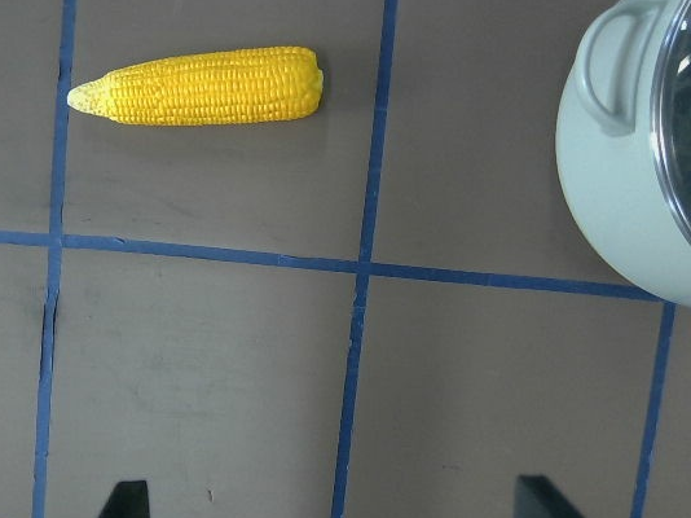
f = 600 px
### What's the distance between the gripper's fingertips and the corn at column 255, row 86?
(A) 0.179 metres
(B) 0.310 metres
B

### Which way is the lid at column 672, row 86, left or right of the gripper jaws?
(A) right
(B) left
A

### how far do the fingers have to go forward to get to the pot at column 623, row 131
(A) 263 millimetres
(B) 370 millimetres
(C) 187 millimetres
C

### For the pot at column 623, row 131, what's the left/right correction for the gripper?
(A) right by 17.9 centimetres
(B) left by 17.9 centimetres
A

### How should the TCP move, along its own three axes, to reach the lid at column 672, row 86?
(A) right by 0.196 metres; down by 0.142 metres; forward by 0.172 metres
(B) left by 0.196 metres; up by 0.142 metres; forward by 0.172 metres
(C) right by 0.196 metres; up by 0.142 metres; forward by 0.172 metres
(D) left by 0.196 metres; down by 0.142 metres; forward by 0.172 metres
C

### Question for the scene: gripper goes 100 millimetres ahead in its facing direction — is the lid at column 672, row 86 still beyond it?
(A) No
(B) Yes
B

